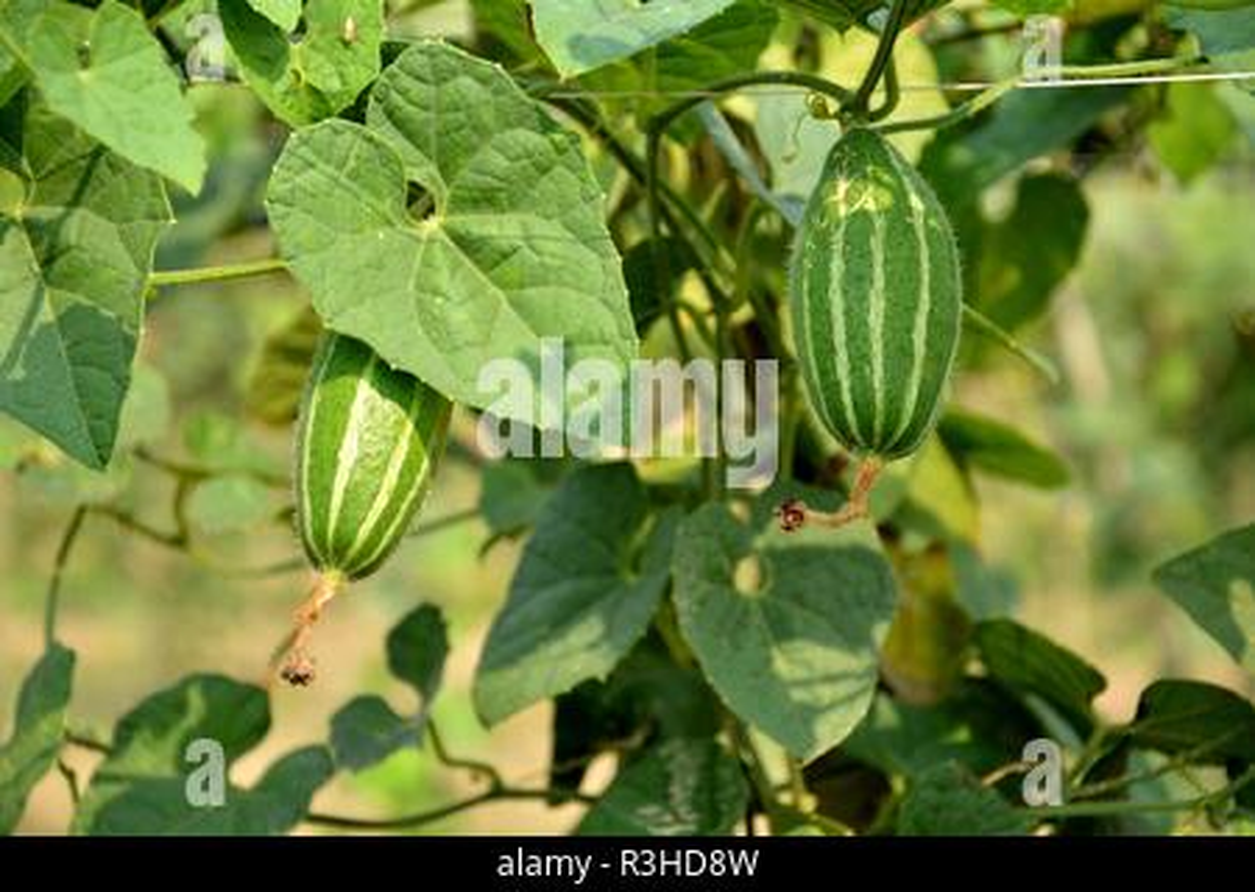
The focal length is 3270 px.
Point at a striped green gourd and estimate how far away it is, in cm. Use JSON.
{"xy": [874, 299], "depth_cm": 77.8}
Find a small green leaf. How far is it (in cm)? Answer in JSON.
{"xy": [455, 235], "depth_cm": 81.6}
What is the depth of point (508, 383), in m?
0.787
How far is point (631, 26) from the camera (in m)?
0.763
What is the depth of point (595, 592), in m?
0.989
